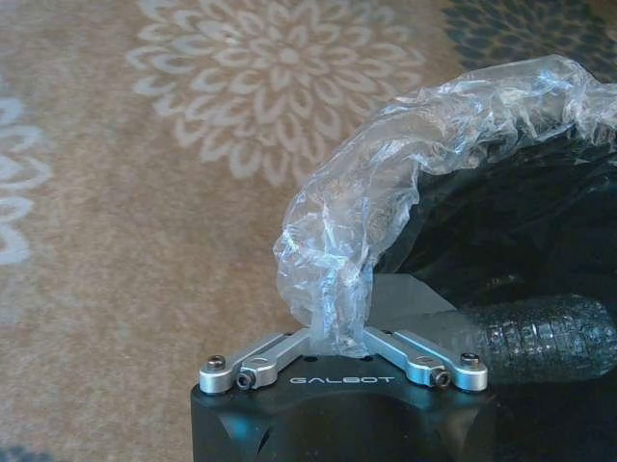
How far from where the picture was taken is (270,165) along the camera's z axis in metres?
0.522

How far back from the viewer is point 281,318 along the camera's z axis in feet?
1.509

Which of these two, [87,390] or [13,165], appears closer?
[87,390]

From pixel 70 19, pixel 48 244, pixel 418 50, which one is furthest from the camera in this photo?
pixel 418 50

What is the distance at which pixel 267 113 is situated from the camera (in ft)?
1.793

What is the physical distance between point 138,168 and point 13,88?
0.193 metres

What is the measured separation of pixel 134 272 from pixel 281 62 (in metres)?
0.375

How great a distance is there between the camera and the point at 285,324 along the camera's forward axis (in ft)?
1.505

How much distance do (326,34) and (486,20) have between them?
320mm

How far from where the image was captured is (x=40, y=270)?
42.5 centimetres

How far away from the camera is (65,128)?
1.579 feet

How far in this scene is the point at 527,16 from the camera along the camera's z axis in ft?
2.376

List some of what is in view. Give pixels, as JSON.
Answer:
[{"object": "clear bag", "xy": [338, 261]}]

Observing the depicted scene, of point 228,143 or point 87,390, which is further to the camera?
point 228,143

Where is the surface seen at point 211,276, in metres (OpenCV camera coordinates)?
(-0.120, 0.049, 0.460)

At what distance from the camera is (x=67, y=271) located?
43.0 centimetres

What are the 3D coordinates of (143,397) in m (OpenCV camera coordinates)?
(-0.180, 0.174, 0.406)

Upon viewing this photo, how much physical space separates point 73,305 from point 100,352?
62mm
